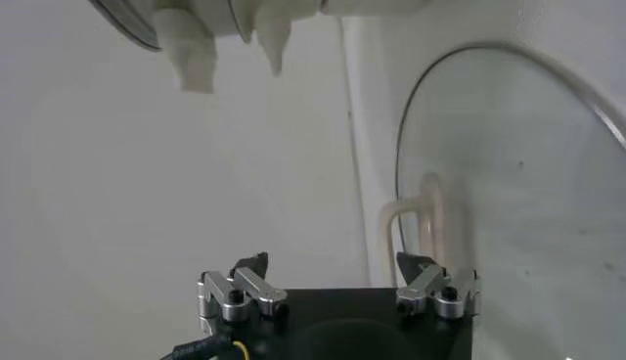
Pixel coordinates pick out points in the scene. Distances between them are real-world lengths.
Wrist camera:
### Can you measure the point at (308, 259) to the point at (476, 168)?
Somewhere around 44.3 cm.

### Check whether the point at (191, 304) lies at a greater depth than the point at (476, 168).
Yep

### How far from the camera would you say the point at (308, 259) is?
I'd estimate 62.1 cm.

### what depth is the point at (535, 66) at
Somewhere near 16.2 cm.

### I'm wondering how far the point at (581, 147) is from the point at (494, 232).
~8.9 cm

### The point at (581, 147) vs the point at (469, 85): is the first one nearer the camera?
Yep

